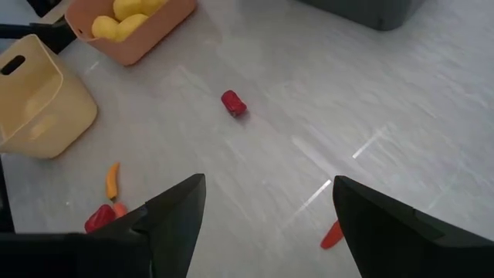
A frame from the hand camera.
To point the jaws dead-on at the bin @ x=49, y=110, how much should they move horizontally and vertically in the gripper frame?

Move the gripper 280 mm left and 25 mm down.

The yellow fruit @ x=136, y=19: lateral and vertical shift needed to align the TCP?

It needs 192 mm left and 97 mm up.

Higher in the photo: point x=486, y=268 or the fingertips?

In the photo, the fingertips appear higher than point x=486, y=268.

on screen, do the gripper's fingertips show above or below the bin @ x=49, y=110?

In the image, the gripper's fingertips are below the bin @ x=49, y=110.

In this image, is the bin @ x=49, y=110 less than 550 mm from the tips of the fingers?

Yep

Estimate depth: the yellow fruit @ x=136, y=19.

I'd say 402 mm.

